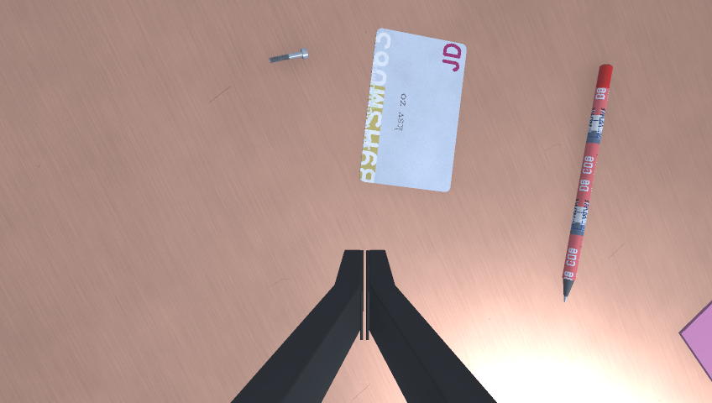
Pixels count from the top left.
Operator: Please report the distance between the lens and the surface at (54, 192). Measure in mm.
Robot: Somewhere near 237 mm.
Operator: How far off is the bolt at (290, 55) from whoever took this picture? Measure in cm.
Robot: I'd say 25.4 cm.
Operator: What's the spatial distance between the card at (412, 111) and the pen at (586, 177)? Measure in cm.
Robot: Just about 11.4 cm.
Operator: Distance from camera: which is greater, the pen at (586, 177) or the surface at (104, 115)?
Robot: Probably the pen at (586, 177).
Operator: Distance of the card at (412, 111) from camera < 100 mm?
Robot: No
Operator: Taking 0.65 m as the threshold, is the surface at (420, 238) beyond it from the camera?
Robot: No
